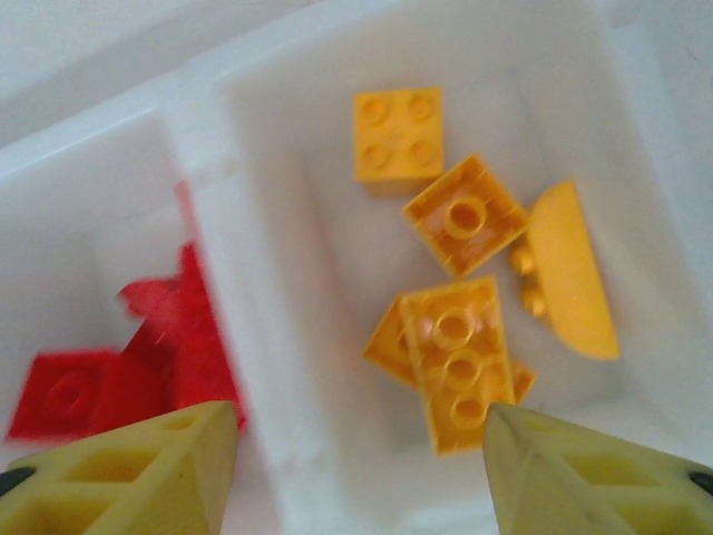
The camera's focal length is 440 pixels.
**Report fingertip-to-yellow-orange lego at (466, 217) range. (in inches)**
3.3 inches

